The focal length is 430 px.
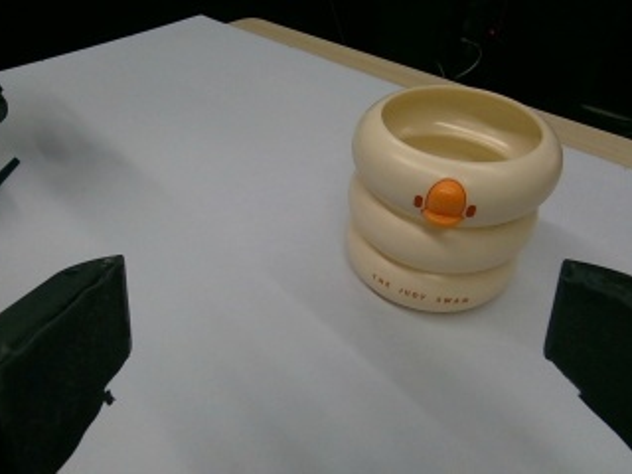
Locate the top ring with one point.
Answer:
[445, 200]

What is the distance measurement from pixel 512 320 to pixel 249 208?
0.622ft

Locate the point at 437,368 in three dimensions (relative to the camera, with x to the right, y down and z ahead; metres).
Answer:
(0.063, 0.069, 0.227)

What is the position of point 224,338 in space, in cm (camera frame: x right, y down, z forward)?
(-5.2, 5.7, 23.8)

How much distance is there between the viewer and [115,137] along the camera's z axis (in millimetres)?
394

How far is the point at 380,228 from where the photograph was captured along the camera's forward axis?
0.736ft

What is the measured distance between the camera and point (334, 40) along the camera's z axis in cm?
148.5

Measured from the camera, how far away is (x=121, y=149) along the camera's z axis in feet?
1.24

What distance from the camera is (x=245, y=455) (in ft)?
0.63

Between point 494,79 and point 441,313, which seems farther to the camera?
point 494,79

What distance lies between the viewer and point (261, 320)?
9.70 inches

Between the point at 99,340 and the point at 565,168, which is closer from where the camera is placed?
the point at 99,340

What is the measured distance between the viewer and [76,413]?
0.220 ft

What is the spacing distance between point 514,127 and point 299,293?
154mm

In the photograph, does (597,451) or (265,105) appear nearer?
(597,451)

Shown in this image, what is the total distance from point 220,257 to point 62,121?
265 mm

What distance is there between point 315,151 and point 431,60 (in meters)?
1.25

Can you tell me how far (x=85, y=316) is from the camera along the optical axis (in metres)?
0.07
